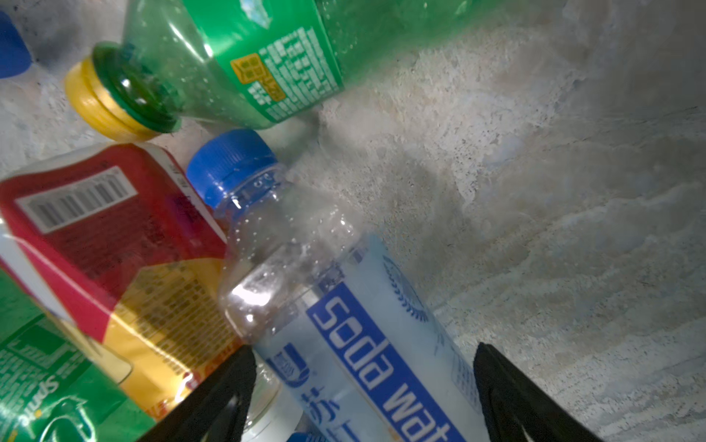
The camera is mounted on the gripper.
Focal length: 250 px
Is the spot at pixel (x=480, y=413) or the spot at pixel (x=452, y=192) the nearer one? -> The spot at pixel (x=480, y=413)
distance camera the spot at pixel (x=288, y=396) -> 0.112 m
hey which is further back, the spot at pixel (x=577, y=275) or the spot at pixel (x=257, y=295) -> The spot at pixel (x=577, y=275)
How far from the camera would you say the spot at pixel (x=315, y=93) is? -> 0.091 m
